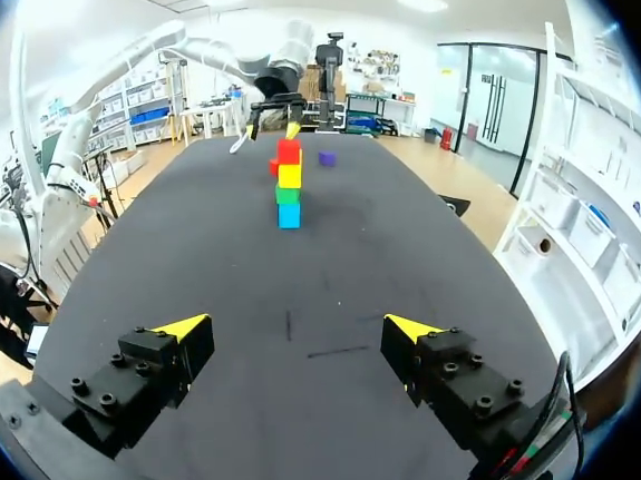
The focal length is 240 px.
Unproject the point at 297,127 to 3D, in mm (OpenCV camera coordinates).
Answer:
(-46, -234, 450)

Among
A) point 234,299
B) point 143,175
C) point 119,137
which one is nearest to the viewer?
point 234,299

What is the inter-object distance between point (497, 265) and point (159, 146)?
4817 mm

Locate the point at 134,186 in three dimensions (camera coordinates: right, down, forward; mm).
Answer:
(-2208, -635, 2114)

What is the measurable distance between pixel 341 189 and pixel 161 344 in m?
0.432

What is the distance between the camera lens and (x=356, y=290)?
26.4 centimetres

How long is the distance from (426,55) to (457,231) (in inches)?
212.40

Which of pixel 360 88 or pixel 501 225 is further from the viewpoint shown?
pixel 360 88

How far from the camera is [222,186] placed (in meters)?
0.445

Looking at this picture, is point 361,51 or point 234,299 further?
point 361,51

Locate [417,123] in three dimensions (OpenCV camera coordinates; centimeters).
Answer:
(218.4, -256.5, 444.5)

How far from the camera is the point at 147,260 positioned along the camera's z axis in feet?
0.878

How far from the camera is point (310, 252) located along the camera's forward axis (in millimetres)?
310

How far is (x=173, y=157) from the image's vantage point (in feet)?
9.222

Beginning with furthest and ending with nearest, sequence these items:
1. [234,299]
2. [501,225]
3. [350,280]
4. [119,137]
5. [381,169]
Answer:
1. [119,137]
2. [501,225]
3. [381,169]
4. [350,280]
5. [234,299]

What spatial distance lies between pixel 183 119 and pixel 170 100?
2387 mm

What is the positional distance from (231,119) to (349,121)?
2131 mm

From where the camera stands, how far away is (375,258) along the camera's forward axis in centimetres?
30.9

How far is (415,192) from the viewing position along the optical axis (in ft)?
1.577

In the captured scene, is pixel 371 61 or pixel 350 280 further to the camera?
pixel 371 61

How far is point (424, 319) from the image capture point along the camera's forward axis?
0.769ft

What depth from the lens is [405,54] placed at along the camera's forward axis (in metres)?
3.485

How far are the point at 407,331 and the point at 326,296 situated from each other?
0.174 meters
